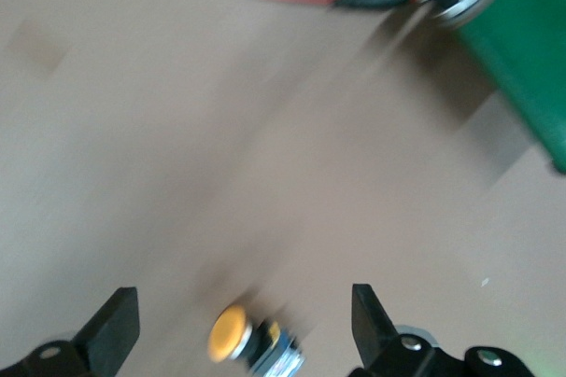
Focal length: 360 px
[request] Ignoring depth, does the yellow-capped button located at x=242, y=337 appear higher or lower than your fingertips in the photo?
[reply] lower
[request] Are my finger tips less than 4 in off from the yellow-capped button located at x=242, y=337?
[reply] no
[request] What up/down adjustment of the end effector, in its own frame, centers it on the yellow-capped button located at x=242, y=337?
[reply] down by 3.7 in
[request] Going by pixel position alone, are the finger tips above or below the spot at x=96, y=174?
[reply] below
